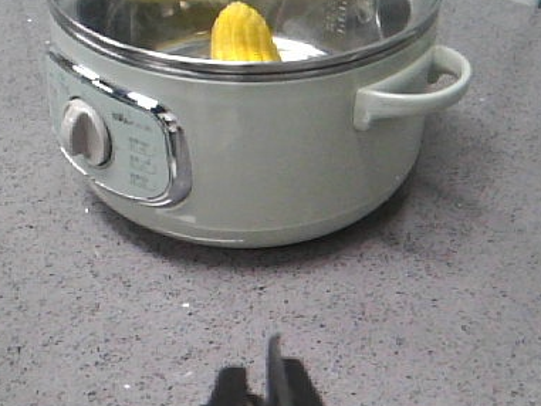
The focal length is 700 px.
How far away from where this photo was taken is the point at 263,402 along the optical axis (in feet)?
0.356

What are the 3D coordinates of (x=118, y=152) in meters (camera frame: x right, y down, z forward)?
(-0.084, -0.028, 0.386)

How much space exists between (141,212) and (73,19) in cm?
11.5

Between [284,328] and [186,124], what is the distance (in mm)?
129

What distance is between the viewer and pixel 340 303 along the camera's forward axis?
0.415m

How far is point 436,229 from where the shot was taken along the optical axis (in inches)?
18.46

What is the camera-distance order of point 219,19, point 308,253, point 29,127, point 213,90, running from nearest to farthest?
point 213,90 < point 308,253 < point 219,19 < point 29,127

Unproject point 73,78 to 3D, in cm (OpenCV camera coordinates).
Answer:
(-10.9, -6.9, 38.8)

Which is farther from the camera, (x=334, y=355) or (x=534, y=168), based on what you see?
(x=534, y=168)

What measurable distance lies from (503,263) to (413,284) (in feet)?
0.205

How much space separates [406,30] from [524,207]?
177 millimetres

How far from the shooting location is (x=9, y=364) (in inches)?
14.72

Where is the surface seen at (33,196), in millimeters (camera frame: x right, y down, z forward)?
(-164, -4, 482)

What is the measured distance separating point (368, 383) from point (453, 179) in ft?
0.643

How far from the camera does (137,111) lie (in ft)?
1.201

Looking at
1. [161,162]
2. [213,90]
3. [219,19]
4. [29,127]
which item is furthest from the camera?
[29,127]

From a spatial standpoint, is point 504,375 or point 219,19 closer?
point 504,375

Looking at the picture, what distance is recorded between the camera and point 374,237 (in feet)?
1.507

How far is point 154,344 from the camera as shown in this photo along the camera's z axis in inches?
15.25

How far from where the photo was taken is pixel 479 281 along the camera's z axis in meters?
0.432

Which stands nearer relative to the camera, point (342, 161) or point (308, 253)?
point (342, 161)

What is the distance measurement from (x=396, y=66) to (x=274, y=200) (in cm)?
9.8

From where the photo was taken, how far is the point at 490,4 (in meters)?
0.732
